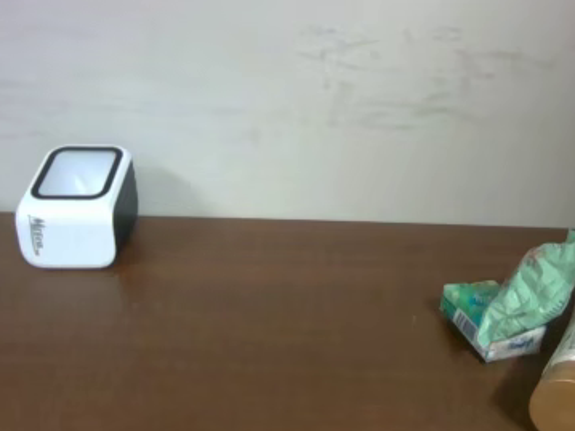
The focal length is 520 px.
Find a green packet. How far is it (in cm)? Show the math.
Location: (498, 313)
Edges: (461, 332), (574, 282)
Span in the image = √((574 - 461)² + (332 - 282)²) = 124 px
Actual span ≈ 9.3 cm
Distance from the camera = focal length · actual span / span in the image = 520 · 9.3 / 124 = 39.0 cm
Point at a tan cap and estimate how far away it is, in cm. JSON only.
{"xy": [574, 402], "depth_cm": 31.2}
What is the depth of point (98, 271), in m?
0.505
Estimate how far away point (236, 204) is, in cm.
62.5
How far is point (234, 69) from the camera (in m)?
0.551
